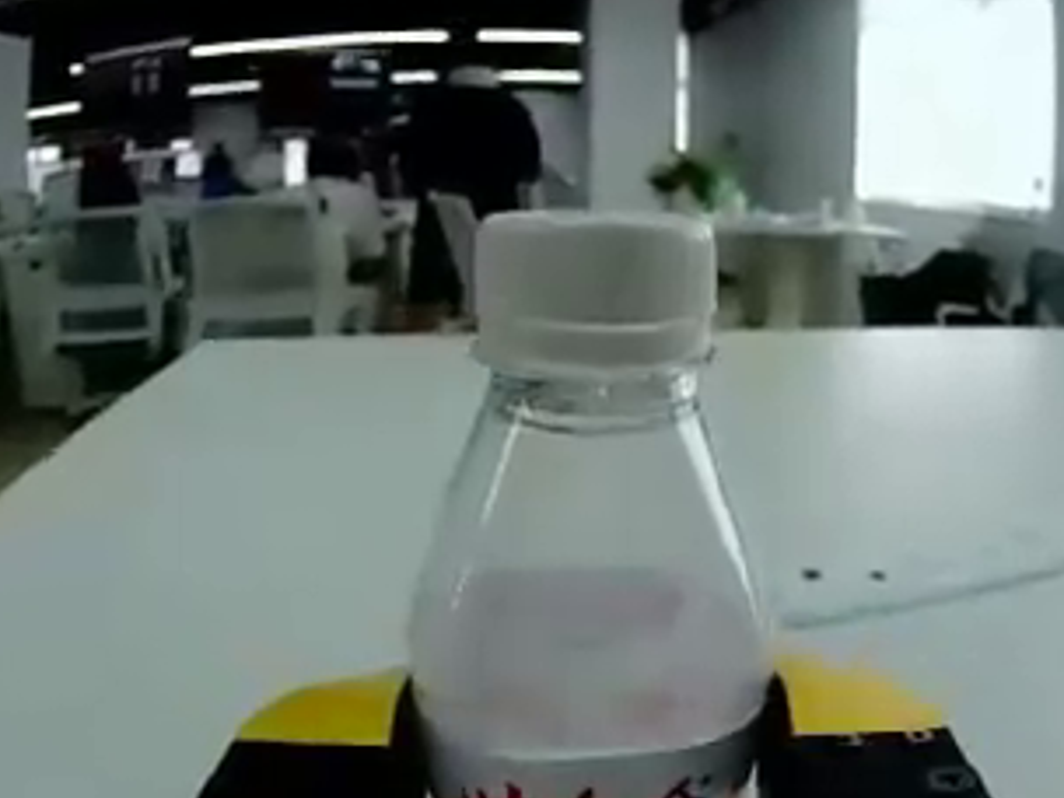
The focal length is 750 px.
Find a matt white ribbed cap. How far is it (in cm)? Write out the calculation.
Pixel: (582, 288)
Edges: (477, 292), (715, 292)
Size in pixels = 715 - 477 = 238 px
Actual size ≈ 3.1 cm
Distance = focal length * actual size / size in pixels = 750 * 3.1 / 238 = 9.8 cm
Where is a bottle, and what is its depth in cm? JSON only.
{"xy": [582, 635], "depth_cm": 8.7}
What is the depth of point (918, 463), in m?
0.475
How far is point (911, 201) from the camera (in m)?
3.712
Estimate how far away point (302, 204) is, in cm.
217.8
